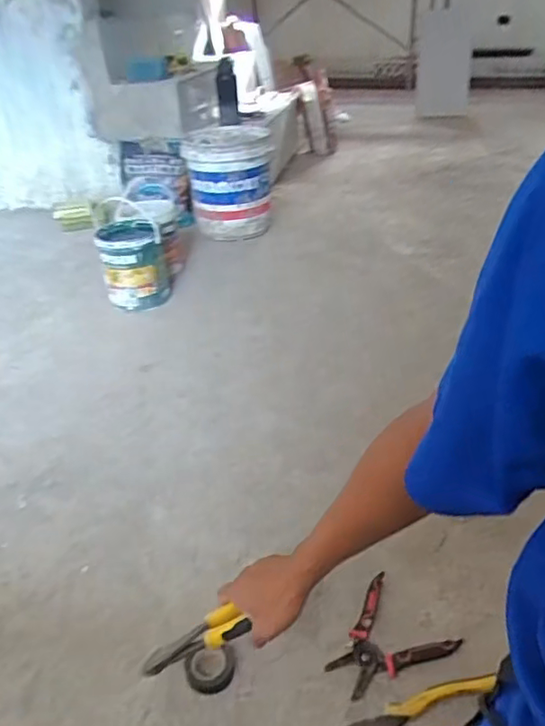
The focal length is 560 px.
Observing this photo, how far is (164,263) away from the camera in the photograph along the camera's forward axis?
1.501m

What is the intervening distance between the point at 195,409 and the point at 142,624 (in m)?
0.439

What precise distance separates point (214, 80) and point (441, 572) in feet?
6.016

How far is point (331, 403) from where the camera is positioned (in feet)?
3.809

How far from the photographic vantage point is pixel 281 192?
7.252 feet

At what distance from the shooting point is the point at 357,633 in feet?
2.377

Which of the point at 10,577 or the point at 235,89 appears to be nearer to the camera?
the point at 10,577

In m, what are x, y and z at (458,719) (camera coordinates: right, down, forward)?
(0.210, 0.404, 0.638)

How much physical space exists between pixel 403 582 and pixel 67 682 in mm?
460

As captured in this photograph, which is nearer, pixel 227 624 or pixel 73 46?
pixel 227 624

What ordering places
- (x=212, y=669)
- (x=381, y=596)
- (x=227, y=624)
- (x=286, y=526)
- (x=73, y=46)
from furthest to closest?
1. (x=73, y=46)
2. (x=286, y=526)
3. (x=381, y=596)
4. (x=212, y=669)
5. (x=227, y=624)

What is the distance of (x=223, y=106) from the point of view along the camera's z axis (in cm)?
224.7

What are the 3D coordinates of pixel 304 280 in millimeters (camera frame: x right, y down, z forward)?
(93, -241, 1647)

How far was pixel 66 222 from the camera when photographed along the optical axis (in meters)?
1.992

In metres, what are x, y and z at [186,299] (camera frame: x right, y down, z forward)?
(-0.238, -0.176, 1.559)

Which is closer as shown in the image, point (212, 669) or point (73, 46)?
point (212, 669)

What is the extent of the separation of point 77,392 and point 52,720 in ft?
2.191

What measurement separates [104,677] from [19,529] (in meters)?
0.307

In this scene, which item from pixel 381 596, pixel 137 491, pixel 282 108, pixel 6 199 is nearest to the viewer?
pixel 381 596

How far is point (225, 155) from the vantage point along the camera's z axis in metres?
1.713

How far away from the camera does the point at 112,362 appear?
129.9 centimetres

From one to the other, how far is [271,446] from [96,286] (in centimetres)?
84.6

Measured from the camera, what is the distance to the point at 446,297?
143.6 centimetres
